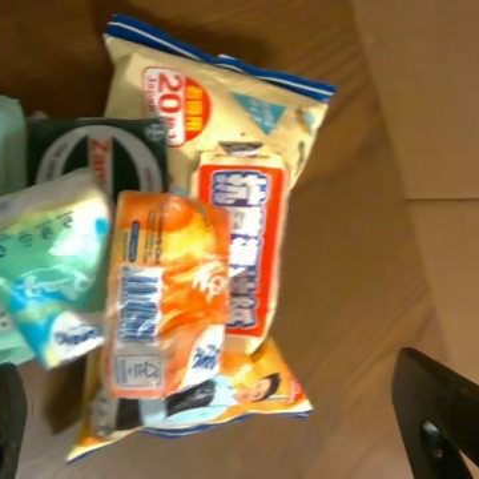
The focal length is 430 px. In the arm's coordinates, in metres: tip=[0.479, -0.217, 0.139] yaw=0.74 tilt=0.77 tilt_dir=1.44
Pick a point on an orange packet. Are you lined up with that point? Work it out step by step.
Orange packet: at (162, 300)
Going straight down, the gripper lands at: (65, 334)
Error right in the image: about 0.026 m
Error up in the image: about 0.014 m
Image right, in the arm's axes = (cos(yaw), sin(yaw)) = (cos(0.74), sin(0.74)) = (0.738, 0.674)
Image up, in the arm's axes = (-sin(yaw), cos(yaw)) = (-0.674, 0.738)
Move = error right * image right + error up * image up = 0.026 * (0.738, 0.674) + 0.014 * (-0.674, 0.738) = (0.010, 0.028) m
Target = tip + move = (0.479, -0.217) + (0.010, 0.028) = (0.489, -0.189) m
Length of the move = sqrt(0.010^2 + 0.028^2) = 0.030 m
Lined up (within 0.02 m)? 0.030 >= 0.02, so no
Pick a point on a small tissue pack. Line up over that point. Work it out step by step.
Small tissue pack: at (36, 266)
Going straight down, the gripper lands at: (65, 334)
Error right in the image: about -0.012 m
Error up in the image: about 0.026 m
Image right, in the arm's axes = (cos(yaw), sin(yaw)) = (cos(0.74), sin(0.74)) = (0.738, 0.674)
Image up, in the arm's axes = (-sin(yaw), cos(yaw)) = (-0.674, 0.738)
Move = error right * image right + error up * image up = -0.012 * (0.738, 0.674) + 0.026 * (-0.674, 0.738) = (-0.026, 0.011) m
Target = tip + move = (0.479, -0.217) + (-0.026, 0.011) = (0.453, -0.206) m
Length of the move = sqrt((-0.026)^2 + 0.011^2) = 0.028 m
Lined up to begin with (within 0.02 m)? 0.028 >= 0.02, so no
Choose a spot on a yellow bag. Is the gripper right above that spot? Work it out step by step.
Yellow bag: at (229, 147)
Going straight down, the gripper lands at: (65, 334)
Error right in the image: about 0.080 m
Error up in the image: about 0.083 m
Image right, in the arm's axes = (cos(yaw), sin(yaw)) = (cos(0.74), sin(0.74)) = (0.738, 0.674)
Image up, in the arm's axes = (-sin(yaw), cos(yaw)) = (-0.674, 0.738)
Move = error right * image right + error up * image up = 0.080 * (0.738, 0.674) + 0.083 * (-0.674, 0.738) = (0.003, 0.115) m
Target = tip + move = (0.479, -0.217) + (0.003, 0.115) = (0.482, -0.102) m
Length of the move = sqrt(0.003^2 + 0.115^2) = 0.115 m
Lined up (within 0.02 m)? 0.115 >= 0.02, so no
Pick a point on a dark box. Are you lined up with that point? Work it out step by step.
Dark box: at (96, 152)
Going straight down, the gripper lands at: (65, 334)
Error right in the image: about 0.010 m
Error up in the image: about 0.071 m
Image right, in the arm's axes = (cos(yaw), sin(yaw)) = (cos(0.74), sin(0.74)) = (0.738, 0.674)
Image up, in the arm's axes = (-sin(yaw), cos(yaw)) = (-0.674, 0.738)
Move = error right * image right + error up * image up = 0.010 * (0.738, 0.674) + 0.071 * (-0.674, 0.738) = (-0.040, 0.059) m
Target = tip + move = (0.479, -0.217) + (-0.040, 0.059) = (0.439, -0.158) m
Length of the move = sqrt((-0.040)^2 + 0.059^2) = 0.071 m
Lined up (within 0.02 m)? 0.071 >= 0.02, so no
